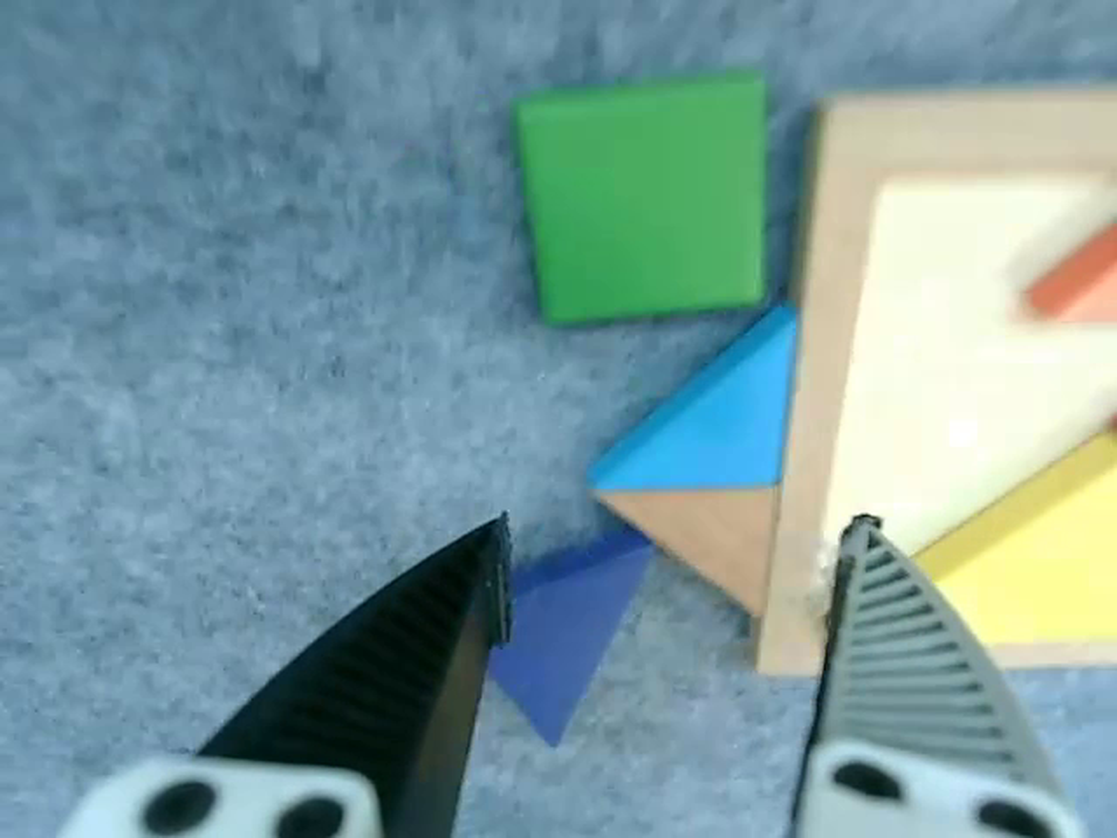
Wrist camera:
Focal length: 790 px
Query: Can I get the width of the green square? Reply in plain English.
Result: Best guess: 0.034 m.
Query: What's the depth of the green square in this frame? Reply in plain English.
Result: I'd estimate 0.112 m.
